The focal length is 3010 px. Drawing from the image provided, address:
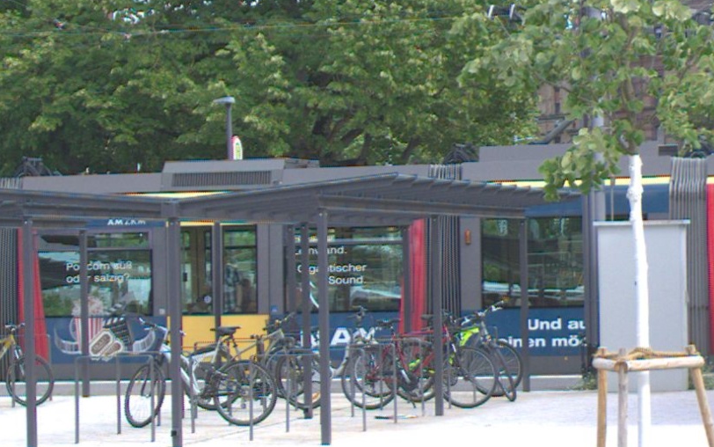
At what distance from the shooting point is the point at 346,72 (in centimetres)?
7829

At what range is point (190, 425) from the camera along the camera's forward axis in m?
32.1

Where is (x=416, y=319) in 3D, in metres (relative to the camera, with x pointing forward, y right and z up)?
(34.64, 0.69, -1.10)

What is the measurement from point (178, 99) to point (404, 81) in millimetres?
5800

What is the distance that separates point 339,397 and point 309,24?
39146 millimetres

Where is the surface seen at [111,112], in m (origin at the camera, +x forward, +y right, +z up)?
(75.03, -6.12, 2.74)

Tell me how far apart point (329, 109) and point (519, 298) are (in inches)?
1500

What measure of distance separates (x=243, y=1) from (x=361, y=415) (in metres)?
43.8

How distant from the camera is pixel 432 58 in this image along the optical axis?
72.8 m

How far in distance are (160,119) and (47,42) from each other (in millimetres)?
3575

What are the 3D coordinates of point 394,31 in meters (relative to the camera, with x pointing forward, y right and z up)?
(71.35, 0.89, 4.52)

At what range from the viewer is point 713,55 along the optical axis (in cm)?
2214

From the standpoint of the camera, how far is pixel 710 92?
20880mm

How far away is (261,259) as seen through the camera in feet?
140

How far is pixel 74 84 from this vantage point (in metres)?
74.2

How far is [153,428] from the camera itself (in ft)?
105

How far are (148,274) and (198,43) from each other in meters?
31.6

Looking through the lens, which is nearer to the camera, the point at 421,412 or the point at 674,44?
the point at 674,44

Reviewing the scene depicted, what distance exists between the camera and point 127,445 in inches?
1164
